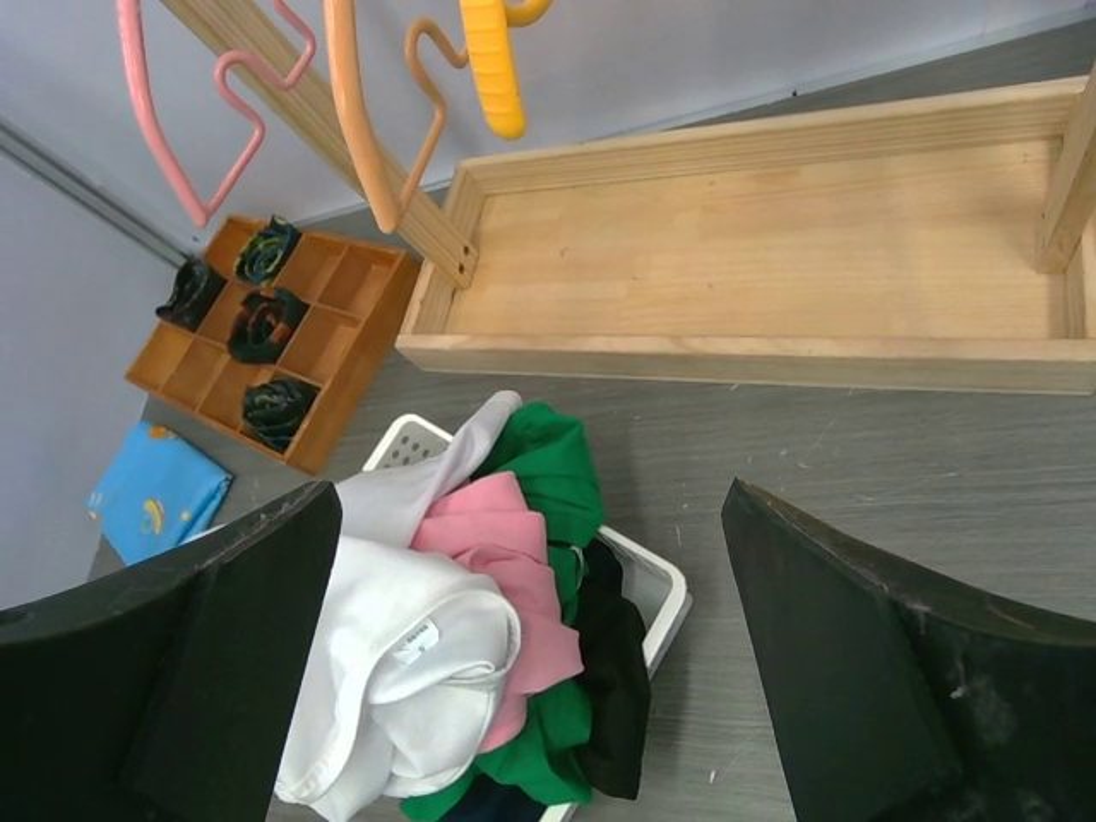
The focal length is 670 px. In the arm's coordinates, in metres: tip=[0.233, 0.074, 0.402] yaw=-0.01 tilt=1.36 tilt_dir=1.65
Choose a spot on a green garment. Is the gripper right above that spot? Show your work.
Green garment: pixel (542, 446)
Where the gripper would land: (759, 672)
Offset right in the image ≈ -0.119 m
Offset up in the image ≈ 0.152 m
Image right, in the arm's axes = (cos(yaw), sin(yaw)) = (cos(-0.01), sin(-0.01)) = (1.000, -0.010)
Image up, in the arm's axes = (-sin(yaw), cos(yaw)) = (0.010, 1.000)
Move = offset right · image right + offset up · image up = -0.119 · (1.000, -0.010) + 0.152 · (0.010, 1.000) = (-0.117, 0.153) m
Target = tip + move = (0.233, 0.074) + (-0.117, 0.153) = (0.116, 0.227) m
Length of the move = √((-0.117)² + 0.153²) = 0.193 m
Lined up (within 0.02 m)? 0.193 ≥ 0.02, so no
